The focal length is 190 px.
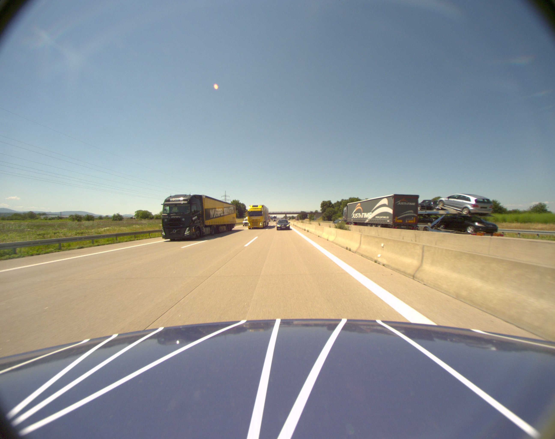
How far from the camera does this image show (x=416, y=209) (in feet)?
57.8

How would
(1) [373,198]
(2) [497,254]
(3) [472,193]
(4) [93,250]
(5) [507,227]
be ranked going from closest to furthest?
(2) [497,254]
(4) [93,250]
(5) [507,227]
(3) [472,193]
(1) [373,198]

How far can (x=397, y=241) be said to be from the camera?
9.23 metres

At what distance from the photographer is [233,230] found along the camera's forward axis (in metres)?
28.7

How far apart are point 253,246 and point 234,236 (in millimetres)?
7815

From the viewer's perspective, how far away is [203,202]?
18097 millimetres

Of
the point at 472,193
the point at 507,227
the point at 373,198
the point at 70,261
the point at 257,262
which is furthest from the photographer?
the point at 373,198

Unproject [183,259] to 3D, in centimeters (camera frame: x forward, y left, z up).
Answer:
(852, 414, -164)

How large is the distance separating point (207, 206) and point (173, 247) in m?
7.39

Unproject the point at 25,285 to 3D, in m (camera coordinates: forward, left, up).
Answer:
(5.49, 7.13, -1.80)

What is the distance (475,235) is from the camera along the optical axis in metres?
15.9

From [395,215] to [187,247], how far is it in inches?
755

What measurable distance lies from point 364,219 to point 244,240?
1830 centimetres

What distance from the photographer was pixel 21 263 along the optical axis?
8579 millimetres

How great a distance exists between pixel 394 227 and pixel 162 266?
20.6 meters

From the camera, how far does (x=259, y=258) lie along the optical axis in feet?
27.3

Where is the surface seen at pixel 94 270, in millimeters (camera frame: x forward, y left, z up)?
(6983, 6600, -1743)

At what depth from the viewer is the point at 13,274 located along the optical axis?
21.9 ft

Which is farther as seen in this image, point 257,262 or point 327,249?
point 327,249

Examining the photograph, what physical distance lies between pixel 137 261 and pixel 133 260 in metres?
0.41

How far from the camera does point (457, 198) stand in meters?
18.0

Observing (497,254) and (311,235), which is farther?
(311,235)

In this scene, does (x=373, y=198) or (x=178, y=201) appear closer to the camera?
(x=178, y=201)
